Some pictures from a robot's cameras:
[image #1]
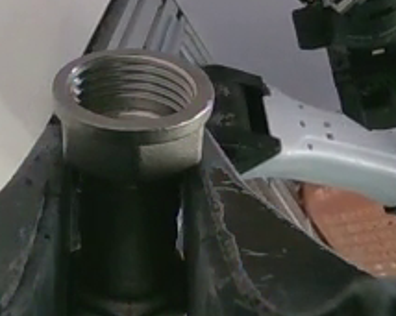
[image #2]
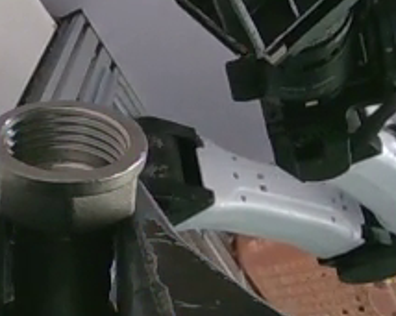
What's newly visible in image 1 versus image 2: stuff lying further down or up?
down
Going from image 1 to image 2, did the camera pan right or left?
right
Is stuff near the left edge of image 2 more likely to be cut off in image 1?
no
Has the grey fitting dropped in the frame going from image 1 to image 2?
yes
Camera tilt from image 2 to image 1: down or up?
down
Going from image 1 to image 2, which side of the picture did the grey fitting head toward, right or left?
left
